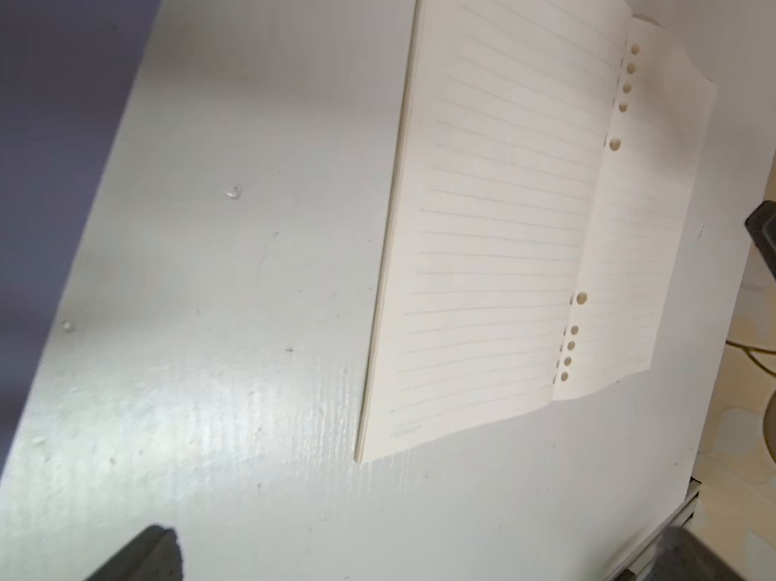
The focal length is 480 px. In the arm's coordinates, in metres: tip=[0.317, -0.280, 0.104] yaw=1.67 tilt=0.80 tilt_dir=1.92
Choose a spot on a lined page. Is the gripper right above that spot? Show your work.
Lined page: pixel (522, 24)
Where the gripper would land: (230, 389)
Error right in the picture ≈ 0.138 m
Error up in the picture ≈ 0.115 m
Picture right, in the arm's axes = (cos(yaw), sin(yaw)) = (cos(1.67), sin(1.67)) = (-0.099, 0.995)
Picture up, in the arm's axes = (-sin(yaw), cos(yaw)) = (-0.995, -0.099)
Move = error right * picture right + error up * picture up = 0.138 * (-0.099, 0.995) + 0.115 * (-0.995, -0.099) = (-0.128, 0.126) m
New position = tip + move = (0.317, -0.280) + (-0.128, 0.126) = (0.189, -0.154) m
Distance to move = sqrt((-0.128)^2 + 0.126^2) = 0.180 m
Lined up (within 0.02 m)? 0.180 >= 0.02, so no
